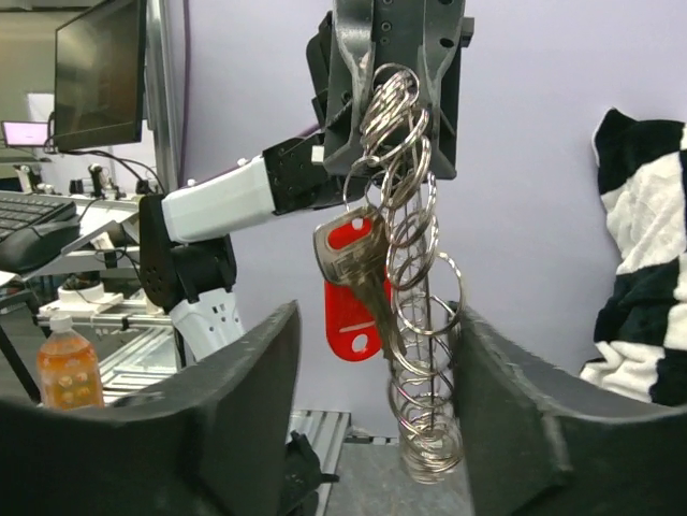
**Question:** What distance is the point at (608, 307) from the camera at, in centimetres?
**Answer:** 67.1

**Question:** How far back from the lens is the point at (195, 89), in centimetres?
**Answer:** 76.3

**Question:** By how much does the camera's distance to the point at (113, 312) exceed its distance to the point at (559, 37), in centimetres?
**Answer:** 68.7

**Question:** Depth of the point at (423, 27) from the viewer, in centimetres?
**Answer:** 23.3

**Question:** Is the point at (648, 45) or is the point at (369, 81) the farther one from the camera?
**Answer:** point at (648, 45)

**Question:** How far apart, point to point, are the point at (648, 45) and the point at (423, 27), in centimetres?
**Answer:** 61.4

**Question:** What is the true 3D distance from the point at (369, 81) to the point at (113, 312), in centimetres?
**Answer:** 135.3

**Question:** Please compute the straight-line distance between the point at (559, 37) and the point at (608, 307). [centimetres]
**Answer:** 41.3

